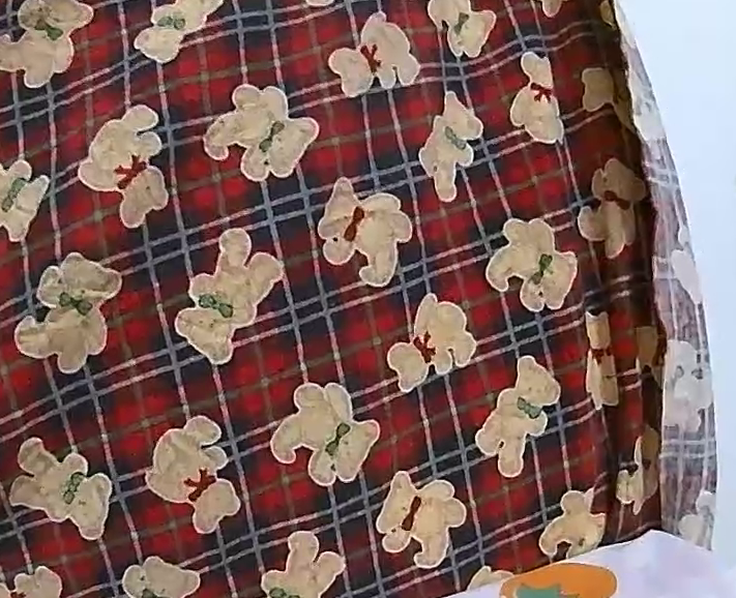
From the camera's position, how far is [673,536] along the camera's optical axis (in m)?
0.460

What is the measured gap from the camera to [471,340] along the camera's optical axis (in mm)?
464

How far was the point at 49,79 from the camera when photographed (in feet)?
1.280

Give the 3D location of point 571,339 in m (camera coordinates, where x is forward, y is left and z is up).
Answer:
(0.475, -0.157, -0.027)

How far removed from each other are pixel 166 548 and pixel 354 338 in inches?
7.58

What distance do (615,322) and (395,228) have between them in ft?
0.624

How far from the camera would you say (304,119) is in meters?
0.423

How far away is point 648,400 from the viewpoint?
473 millimetres

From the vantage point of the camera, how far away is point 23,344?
1.178 feet

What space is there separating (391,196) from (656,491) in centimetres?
32.1

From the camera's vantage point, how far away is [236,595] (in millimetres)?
403

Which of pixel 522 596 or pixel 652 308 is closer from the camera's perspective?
pixel 522 596

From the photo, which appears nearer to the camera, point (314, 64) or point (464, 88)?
point (314, 64)

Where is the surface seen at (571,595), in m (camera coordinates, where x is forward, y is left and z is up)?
(0.400, -0.150, -0.202)

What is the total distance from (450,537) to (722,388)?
30.4cm

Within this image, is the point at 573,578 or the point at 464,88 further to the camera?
the point at 464,88

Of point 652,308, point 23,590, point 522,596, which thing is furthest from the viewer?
point 652,308

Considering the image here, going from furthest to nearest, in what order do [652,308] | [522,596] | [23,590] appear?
[652,308], [522,596], [23,590]

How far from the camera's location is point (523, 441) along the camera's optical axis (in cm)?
46.5

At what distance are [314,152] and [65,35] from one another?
20.2 cm

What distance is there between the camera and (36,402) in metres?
0.363

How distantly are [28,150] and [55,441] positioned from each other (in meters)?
0.199

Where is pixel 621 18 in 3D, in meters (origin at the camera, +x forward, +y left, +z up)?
(0.446, -0.201, 0.233)
